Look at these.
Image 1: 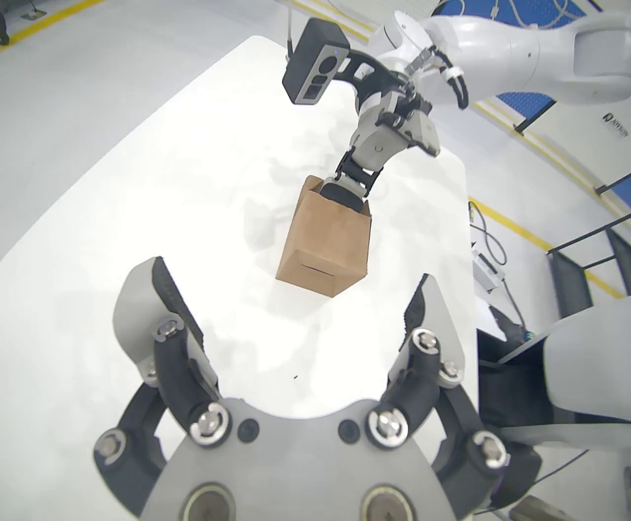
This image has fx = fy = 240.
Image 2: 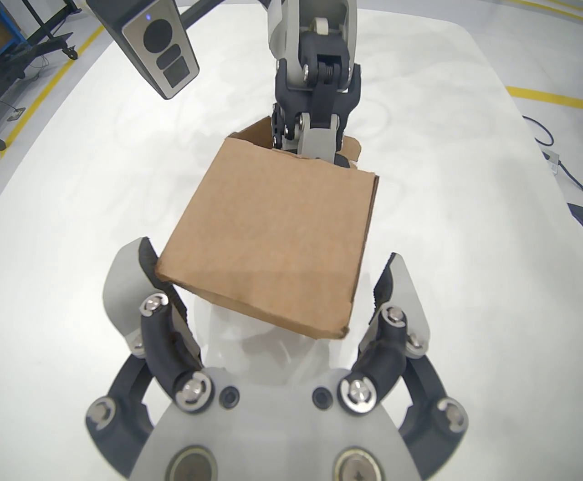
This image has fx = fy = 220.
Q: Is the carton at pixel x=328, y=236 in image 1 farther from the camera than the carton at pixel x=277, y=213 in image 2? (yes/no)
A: Yes.
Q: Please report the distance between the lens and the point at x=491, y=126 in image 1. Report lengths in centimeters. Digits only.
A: 228.4
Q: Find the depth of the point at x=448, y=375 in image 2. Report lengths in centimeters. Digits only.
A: 13.7
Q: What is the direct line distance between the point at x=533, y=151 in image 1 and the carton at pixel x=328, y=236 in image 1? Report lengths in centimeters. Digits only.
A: 348.7
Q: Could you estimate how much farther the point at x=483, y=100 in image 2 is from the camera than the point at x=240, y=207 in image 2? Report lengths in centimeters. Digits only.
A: 15.1
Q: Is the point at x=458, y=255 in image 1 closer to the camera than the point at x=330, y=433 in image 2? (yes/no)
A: No.
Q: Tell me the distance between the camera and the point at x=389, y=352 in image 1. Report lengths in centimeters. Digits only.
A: 30.6
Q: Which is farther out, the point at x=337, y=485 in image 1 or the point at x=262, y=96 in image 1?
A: point at x=262, y=96 in image 1
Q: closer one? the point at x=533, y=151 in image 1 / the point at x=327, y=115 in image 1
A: point at x=327, y=115 in image 1
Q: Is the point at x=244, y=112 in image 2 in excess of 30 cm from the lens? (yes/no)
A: No.
